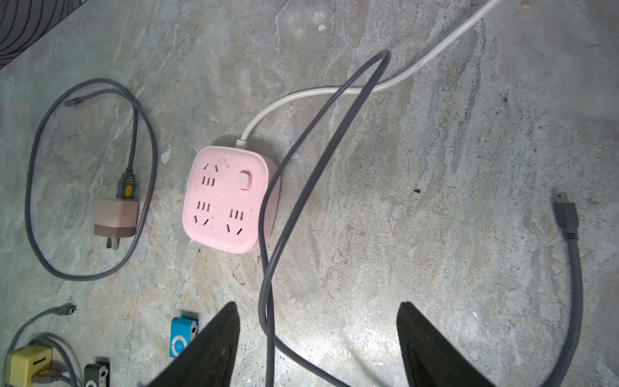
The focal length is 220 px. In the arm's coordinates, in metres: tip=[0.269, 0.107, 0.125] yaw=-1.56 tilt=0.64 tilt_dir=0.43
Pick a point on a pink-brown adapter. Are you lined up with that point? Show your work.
Pink-brown adapter: pixel (115, 217)
Going straight down, the gripper lands at: (352, 262)
Gap right in the picture: about -0.296 m
Gap up in the picture: about 0.037 m
Picture right, in the arm's axes = (cos(yaw), sin(yaw)) = (cos(-1.56), sin(-1.56)) = (0.011, -1.000)
Picture up, in the arm's axes = (-sin(yaw), cos(yaw)) = (1.000, 0.011)
Move = gap right * picture right + gap up * picture up = -0.296 * (0.011, -1.000) + 0.037 * (1.000, 0.011) = (0.034, 0.296) m
Target = tip + move = (0.269, 0.107) + (0.034, 0.296) = (0.303, 0.403) m
Distance to move = sqrt(0.034^2 + 0.296^2) = 0.298 m
Lined up (within 0.02 m)? 0.298 >= 0.02, so no
